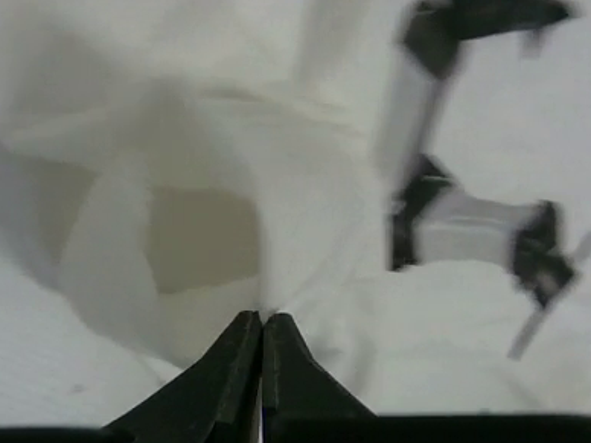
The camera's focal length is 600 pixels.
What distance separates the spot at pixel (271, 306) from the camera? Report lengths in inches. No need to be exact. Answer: 11 in
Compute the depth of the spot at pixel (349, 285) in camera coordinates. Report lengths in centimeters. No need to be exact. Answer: 31 cm
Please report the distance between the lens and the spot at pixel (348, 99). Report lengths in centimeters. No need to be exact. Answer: 27 cm
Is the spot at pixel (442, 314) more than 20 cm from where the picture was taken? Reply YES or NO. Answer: YES
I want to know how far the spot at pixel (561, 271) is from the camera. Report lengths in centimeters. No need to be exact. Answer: 43 cm
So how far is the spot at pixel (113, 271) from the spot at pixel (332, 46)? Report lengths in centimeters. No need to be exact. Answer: 13 cm
